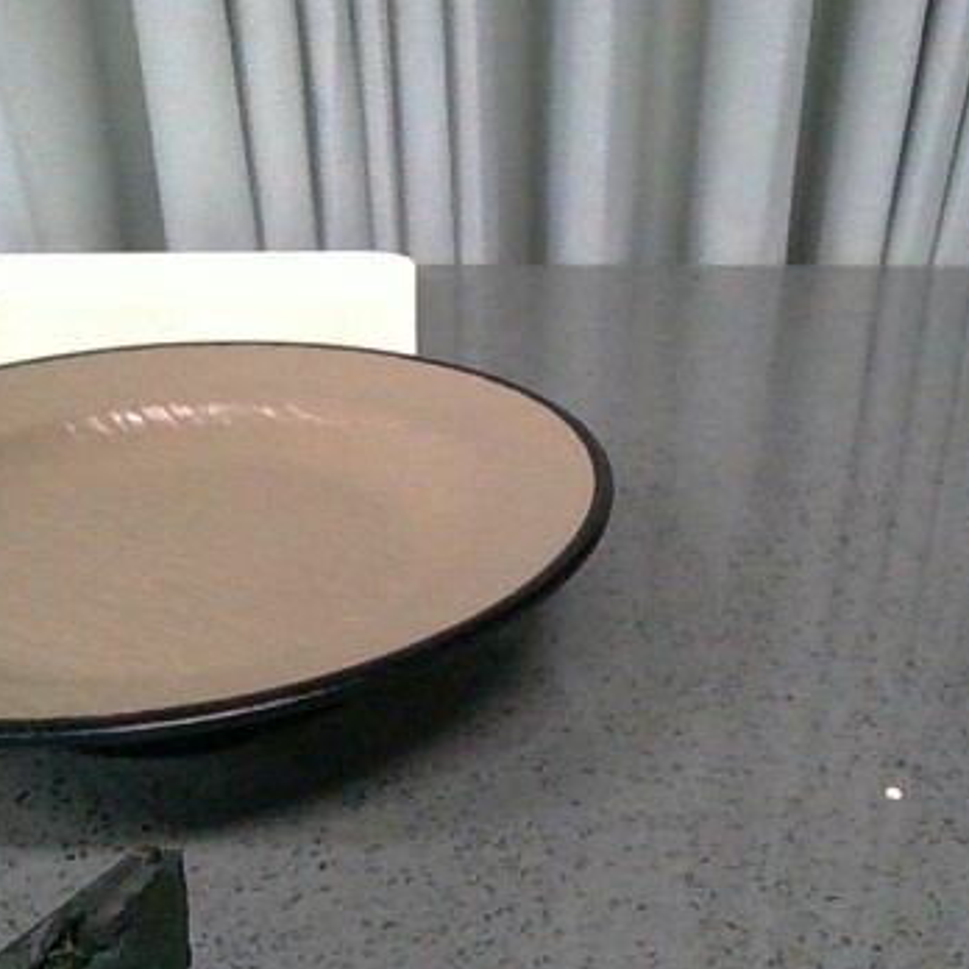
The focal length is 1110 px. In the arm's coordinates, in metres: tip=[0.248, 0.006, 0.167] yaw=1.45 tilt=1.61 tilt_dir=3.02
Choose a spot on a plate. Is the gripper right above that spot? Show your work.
Plate: pixel (129, 522)
Going straight down, the gripper lands: below the image
Error right in the image ≈ -0.122 m
Error up in the image ≈ 0.220 m
Image right, in the arm's axes = (cos(yaw), sin(yaw)) = (cos(1.45), sin(1.45)) = (0.121, 0.993)
Image up, in the arm's axes = (-sin(yaw), cos(yaw)) = (-0.993, 0.121)
Move = error right × image right + error up × image up = -0.122 × (0.121, 0.993) + 0.220 × (-0.993, 0.121) = (-0.233, -0.095) m
New position = tip + move = (0.248, 0.006) + (-0.233, -0.095) = (0.015, -0.089) m
Length of the move = √((-0.233)² + (-0.095)²) = 0.252 m
Lined up (within 0.02 m)? 0.252 ≥ 0.02, so no
